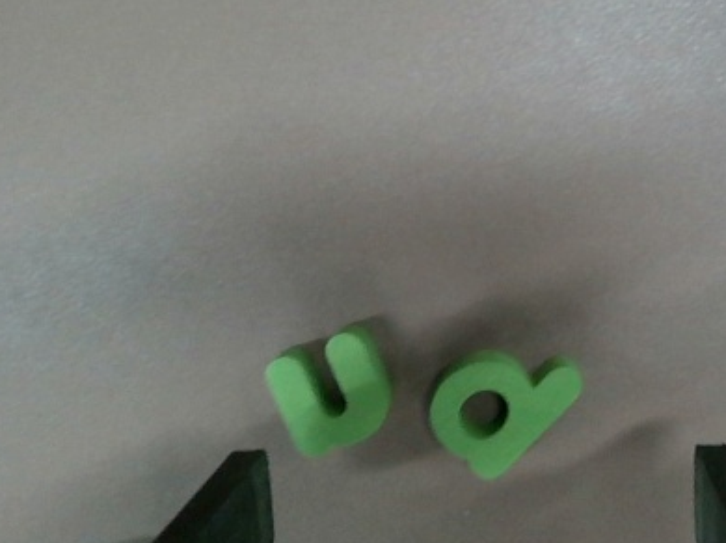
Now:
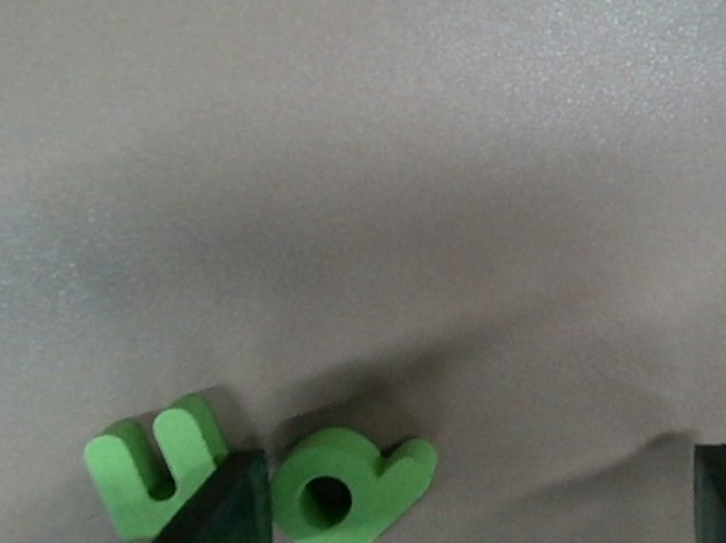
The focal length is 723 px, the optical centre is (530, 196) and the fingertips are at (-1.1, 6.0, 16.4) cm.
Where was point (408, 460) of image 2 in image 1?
[561, 370]
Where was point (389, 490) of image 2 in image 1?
[545, 398]
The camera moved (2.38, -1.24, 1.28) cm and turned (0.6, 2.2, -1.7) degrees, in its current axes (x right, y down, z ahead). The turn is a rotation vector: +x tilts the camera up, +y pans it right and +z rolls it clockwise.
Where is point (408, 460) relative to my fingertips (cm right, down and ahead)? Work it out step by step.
In image 1: (561, 370)
Lens distortion: small
With the camera's turn undone = (561, 370) rotated by (-0.6, -2.2, 1.7) degrees = (528, 378)
Disparity in x = 528 - 408 = 120 px
Pixels from centre = 528 - 530 = -2 px
Depth = (focal length * move right - pixels from centre * move ahead) / disparity = (723 * 2.38 - (-2) * 1.28) / 120 = (1720.74 - (-2.56)) / 120 = 1723.3 / 120 = 14.4 cm
Right of the camera = (x - centre x) * depth / focal length = (408 - 530) * 14.4 / 723 = -2.4 cm
Down from the camera = (y - centre y) * depth / focal length = (460 - 196) * 14.4 / 723 = 5.3 cm
Offset = (right, down, depth) - fingertips = (-2.4, 5.3, 14.4) - (-1.1, 6.0, 16.4) = (-1.3, -0.7, -2.0) cm
Is that point where the fingertips would close? yes
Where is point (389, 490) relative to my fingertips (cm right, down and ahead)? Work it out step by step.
In image 1: (545, 398)
Lens distortion: small
With the camera's turn undone = (545, 398) rotated by (-0.6, -2.2, 1.7) degrees = (511, 406)
Disparity in x = 511 - 389 = 122 px
Pixels from centre = 511 - 530 = -19 px
Depth = (focal length * move right - pixels from centre * move ahead) / disparity = (723 * 2.38 - (-19) * 1.28) / 122 = (1720.74 - (-24.32)) / 122 = 1745.06 / 122 = 14.3 cm
Right of the camera = (x - centre x) * depth / focal length = (389 - 530) * 14.3 / 723 = -2.8 cm
Down from the camera = (y - centre y) * depth / focal length = (490 - 196) * 14.3 / 723 = 5.8 cm
Offset = (right, down, depth) - fingertips = (-2.8, 5.8, 14.3) - (-1.1, 6.0, 16.4) = (-1.7, -0.2, -2.1) cm
Is that point where the fingertips would close? yes
